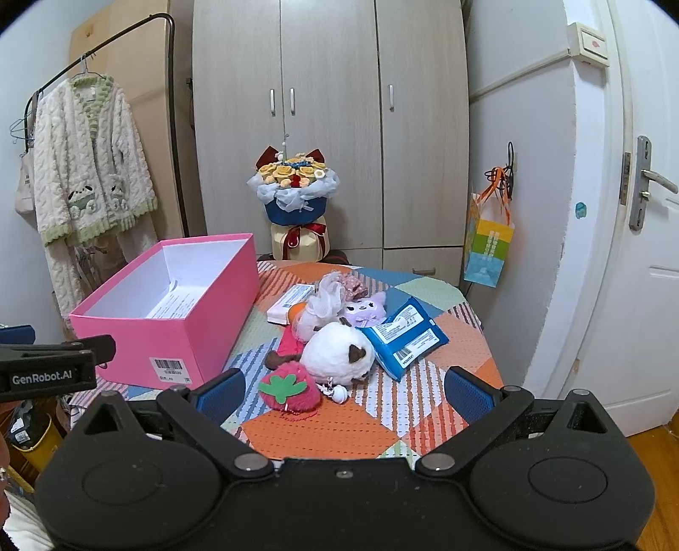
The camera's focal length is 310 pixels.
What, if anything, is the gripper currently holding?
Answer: The gripper is not holding anything.
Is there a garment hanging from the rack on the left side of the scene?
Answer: Yes, a light-coloured garment is hanging from the rack.
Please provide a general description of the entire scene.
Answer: The photo shows a room in which a surface covered with a colourful patchwork cloth holds an open pink box, several soft toys and a blue packet. Behind it stand a pale wardrobe and a decorative bouquet, with a clothes rack to the left and a white door to the right. The black gripper occupies the foreground.
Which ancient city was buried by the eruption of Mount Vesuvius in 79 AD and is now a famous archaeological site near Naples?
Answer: Pompeii
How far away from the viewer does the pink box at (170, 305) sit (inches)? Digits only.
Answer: 20.9
